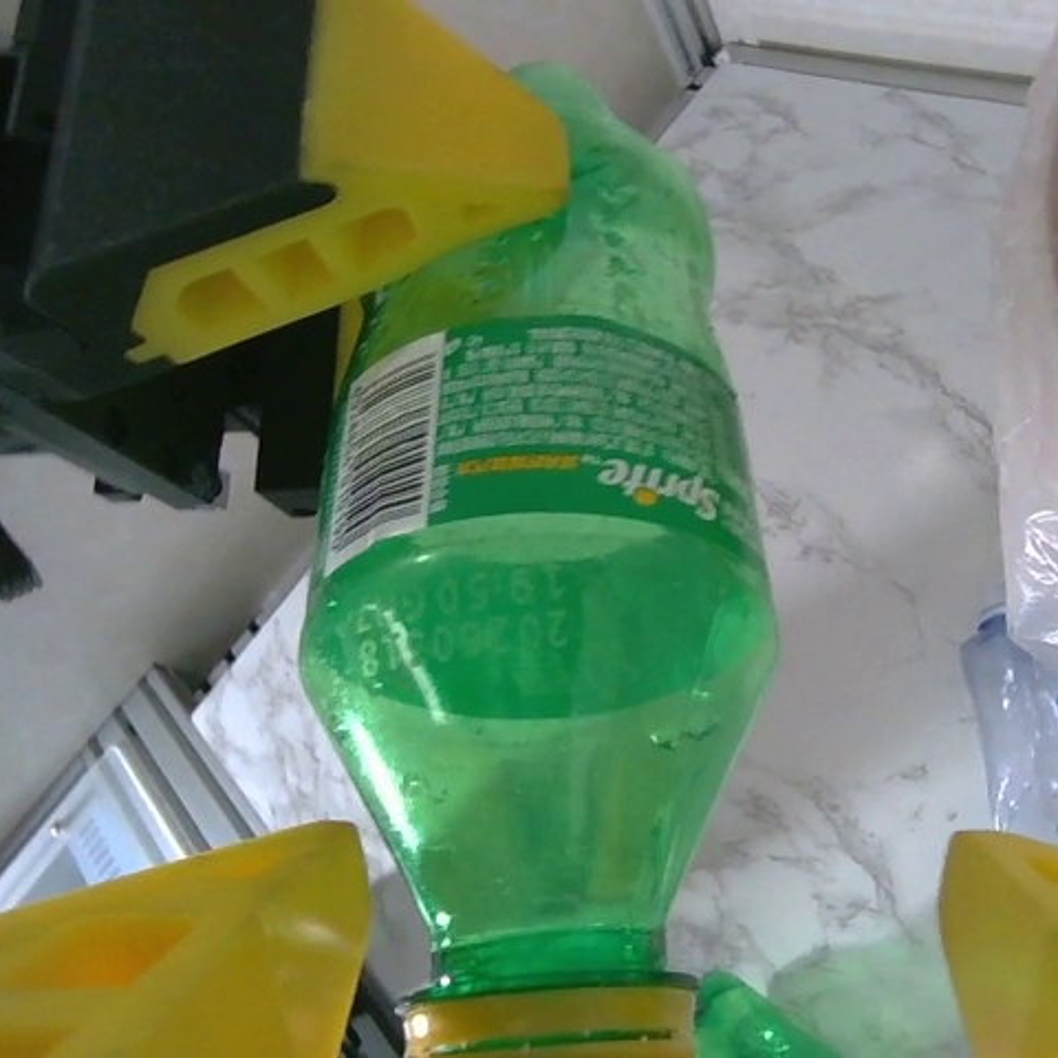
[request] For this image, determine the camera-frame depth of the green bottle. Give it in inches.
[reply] 3.6 inches
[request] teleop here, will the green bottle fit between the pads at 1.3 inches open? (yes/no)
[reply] no
